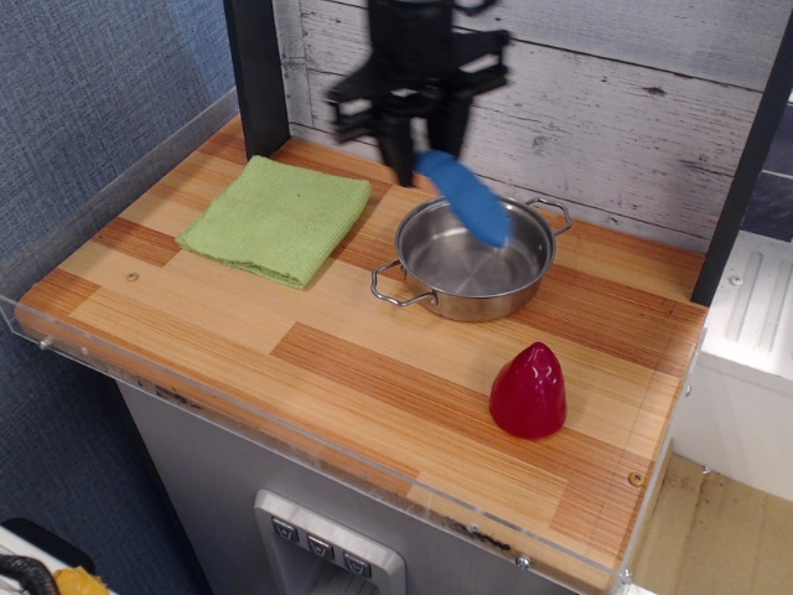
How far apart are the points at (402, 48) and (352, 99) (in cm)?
3.4
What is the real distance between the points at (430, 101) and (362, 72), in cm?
4.0
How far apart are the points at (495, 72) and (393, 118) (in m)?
0.067
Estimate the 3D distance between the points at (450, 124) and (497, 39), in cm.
5.0
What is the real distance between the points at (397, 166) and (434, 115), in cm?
3.9
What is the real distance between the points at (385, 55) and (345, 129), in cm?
4.2
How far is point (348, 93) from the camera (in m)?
0.369
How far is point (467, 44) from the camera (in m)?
0.391
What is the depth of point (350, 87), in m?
0.373
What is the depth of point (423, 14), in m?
0.348
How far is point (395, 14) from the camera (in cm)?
34.8
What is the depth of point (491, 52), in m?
0.388
